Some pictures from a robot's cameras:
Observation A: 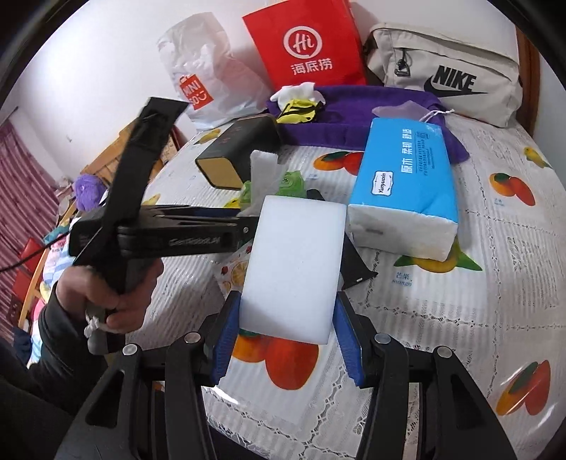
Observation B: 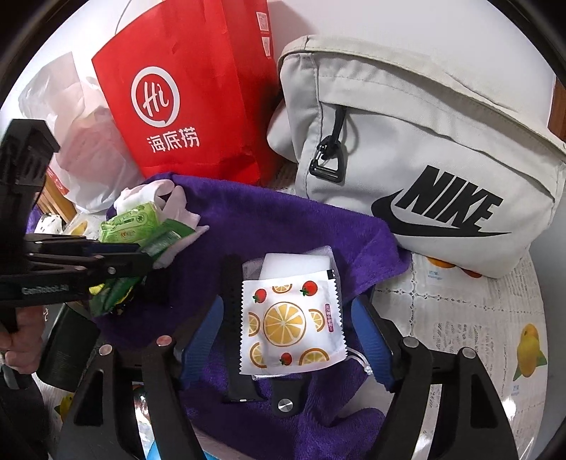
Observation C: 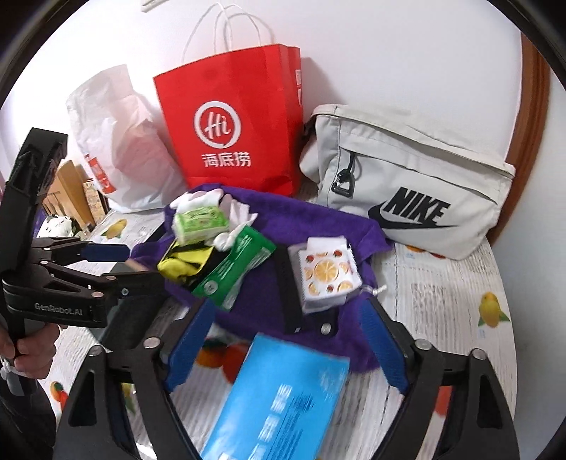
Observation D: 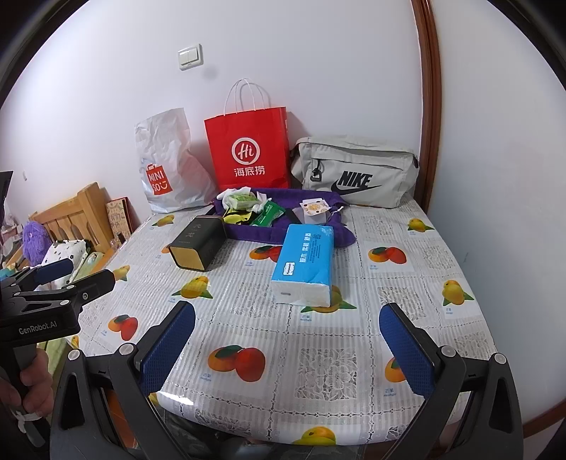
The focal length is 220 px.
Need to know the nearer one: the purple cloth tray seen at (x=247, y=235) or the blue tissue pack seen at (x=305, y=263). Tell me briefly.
The blue tissue pack is in front.
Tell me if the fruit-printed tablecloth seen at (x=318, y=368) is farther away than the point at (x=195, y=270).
No
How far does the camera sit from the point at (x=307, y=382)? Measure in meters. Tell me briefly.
0.235 m or so.
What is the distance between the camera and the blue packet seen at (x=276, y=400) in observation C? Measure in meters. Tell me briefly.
About 0.137 m from the camera.
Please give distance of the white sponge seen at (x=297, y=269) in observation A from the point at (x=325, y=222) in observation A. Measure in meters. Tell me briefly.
It comes to 0.032 m.
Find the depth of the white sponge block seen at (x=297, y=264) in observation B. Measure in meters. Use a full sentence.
The white sponge block seen at (x=297, y=264) in observation B sits about 0.155 m away.
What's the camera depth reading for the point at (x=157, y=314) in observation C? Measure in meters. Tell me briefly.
Somewhere near 0.251 m.
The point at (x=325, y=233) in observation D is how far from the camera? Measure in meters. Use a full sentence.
The camera is 0.400 m from the point at (x=325, y=233) in observation D.
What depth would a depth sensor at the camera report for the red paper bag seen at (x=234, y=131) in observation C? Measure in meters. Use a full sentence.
The red paper bag seen at (x=234, y=131) in observation C sits about 0.305 m away.
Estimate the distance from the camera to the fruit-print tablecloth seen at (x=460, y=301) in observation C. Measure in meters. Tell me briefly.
0.233 m, roughly.
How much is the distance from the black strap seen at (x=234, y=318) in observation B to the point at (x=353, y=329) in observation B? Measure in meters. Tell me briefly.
Just about 0.097 m.
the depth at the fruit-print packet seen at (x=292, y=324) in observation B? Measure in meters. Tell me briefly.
Close to 0.126 m.
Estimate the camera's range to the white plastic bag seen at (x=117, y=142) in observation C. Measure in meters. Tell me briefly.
0.274 m, roughly.
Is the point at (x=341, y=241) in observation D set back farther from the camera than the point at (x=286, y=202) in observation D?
No
